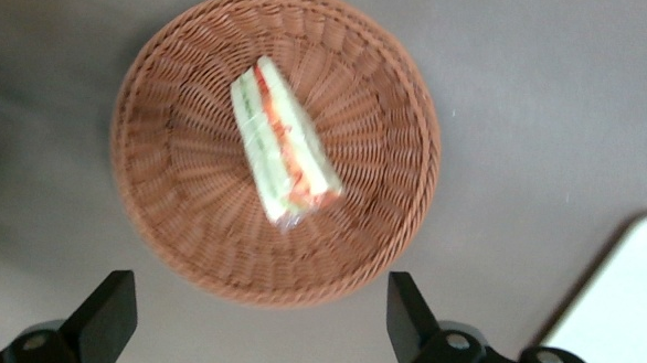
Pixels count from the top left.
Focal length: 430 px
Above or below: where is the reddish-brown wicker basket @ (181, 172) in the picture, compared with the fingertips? above
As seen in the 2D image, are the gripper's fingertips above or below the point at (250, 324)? above
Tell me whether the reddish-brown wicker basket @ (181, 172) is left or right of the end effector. left
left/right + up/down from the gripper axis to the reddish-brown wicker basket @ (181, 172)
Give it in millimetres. left by 102 / down by 25
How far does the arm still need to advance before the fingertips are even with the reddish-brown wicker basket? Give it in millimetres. 268
